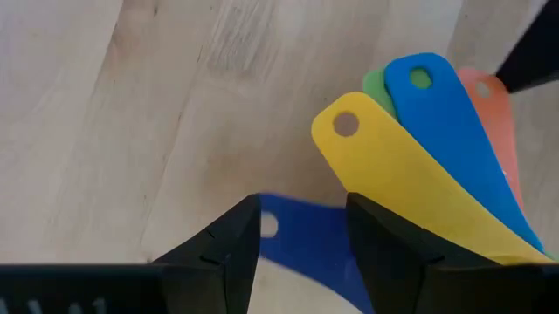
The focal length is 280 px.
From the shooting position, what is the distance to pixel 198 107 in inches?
6.09

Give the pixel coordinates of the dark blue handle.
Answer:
(297,237)

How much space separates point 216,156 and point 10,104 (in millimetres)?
103

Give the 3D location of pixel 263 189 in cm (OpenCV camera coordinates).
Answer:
(-1.1, 1.7, 16.3)

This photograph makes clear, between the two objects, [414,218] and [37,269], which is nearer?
[37,269]

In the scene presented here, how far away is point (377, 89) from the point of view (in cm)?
11.5

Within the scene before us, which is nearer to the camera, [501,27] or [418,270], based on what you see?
[418,270]

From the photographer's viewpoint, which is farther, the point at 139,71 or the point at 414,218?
the point at 139,71

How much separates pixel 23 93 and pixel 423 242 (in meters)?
0.19

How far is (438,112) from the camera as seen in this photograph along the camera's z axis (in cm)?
11.2

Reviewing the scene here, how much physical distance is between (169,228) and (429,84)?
5.75 inches

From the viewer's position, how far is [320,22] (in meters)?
0.16

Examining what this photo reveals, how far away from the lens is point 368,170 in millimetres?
109

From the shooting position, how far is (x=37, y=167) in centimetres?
14.2

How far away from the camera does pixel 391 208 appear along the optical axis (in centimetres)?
10.5

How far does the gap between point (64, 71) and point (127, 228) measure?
0.286 ft

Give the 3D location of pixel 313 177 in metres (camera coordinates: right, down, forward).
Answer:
(0.018, 0.010, 0.168)

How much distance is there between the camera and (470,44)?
182mm
